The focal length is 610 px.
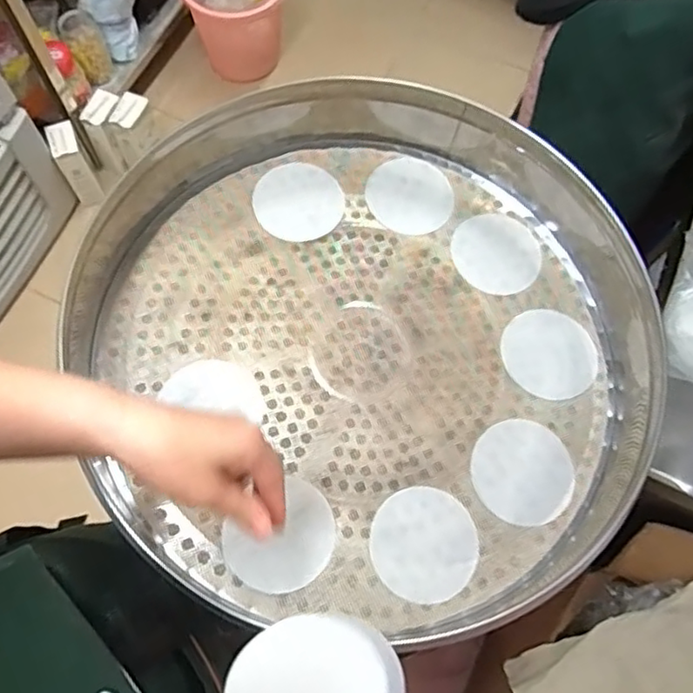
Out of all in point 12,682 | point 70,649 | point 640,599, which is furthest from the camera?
point 640,599

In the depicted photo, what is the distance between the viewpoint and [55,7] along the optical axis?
1.424 metres

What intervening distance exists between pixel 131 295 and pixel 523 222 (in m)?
0.419

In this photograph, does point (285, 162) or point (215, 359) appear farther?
point (285, 162)

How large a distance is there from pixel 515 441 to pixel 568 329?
0.424 ft

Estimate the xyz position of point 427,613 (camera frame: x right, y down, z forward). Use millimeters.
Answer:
(68, 226, 520)

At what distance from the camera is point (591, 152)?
2.323 feet

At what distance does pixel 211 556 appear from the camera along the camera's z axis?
20.58 inches

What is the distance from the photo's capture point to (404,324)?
619 millimetres

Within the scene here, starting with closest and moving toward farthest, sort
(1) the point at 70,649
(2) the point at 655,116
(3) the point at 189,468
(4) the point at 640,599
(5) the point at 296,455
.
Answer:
1. (1) the point at 70,649
2. (3) the point at 189,468
3. (5) the point at 296,455
4. (2) the point at 655,116
5. (4) the point at 640,599

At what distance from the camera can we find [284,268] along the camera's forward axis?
2.069 feet

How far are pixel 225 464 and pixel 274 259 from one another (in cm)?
30.0

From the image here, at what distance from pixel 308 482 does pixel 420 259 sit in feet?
0.845

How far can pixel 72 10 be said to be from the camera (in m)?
1.441

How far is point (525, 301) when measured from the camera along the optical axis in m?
0.632

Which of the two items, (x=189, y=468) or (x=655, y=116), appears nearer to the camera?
(x=189, y=468)

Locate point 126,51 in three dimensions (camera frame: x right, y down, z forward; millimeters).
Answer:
(-561, -752, 1568)

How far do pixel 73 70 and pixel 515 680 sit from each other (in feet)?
4.932

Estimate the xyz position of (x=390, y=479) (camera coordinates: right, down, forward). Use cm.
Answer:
(4.0, 12.1, 55.9)

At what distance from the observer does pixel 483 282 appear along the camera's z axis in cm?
63.7

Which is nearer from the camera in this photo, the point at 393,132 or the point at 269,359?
the point at 269,359

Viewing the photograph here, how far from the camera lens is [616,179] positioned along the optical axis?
731mm

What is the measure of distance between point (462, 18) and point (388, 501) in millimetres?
1650
